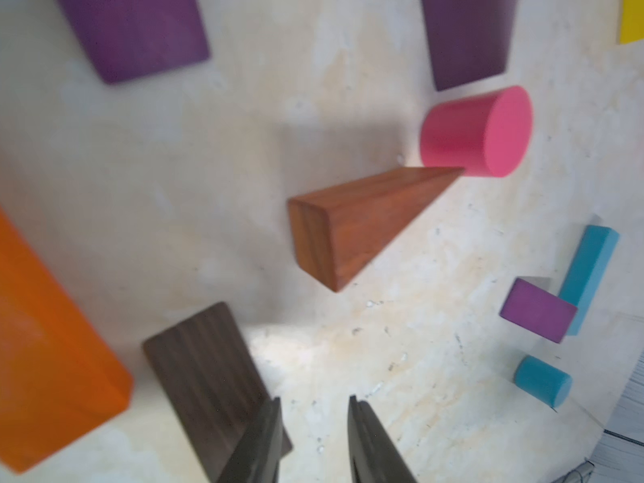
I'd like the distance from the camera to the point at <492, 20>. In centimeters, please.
9.8 centimeters or so.
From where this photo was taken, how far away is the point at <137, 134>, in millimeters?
The camera is 73 millimeters from the point at <137, 134>.
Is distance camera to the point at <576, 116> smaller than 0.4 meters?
yes
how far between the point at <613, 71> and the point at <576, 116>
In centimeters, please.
About 4.5 centimeters apart.
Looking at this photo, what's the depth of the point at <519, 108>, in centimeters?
Looks like 10.8 centimeters.
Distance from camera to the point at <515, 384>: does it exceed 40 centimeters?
no
